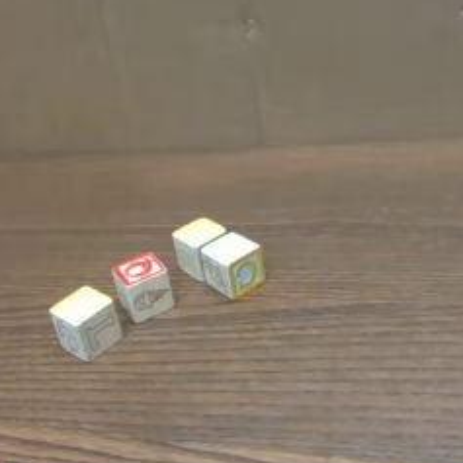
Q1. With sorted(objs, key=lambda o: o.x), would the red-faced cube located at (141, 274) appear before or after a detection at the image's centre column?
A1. before

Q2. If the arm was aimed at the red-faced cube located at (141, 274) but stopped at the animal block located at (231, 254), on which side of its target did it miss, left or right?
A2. right

